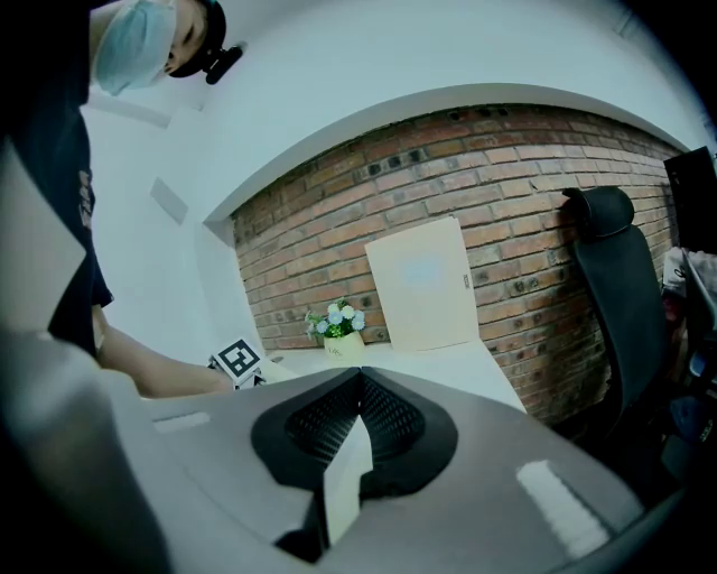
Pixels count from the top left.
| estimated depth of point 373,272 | 45.7 centimeters |
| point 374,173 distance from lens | 48.3 centimeters |
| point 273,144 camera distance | 40.9 centimeters |
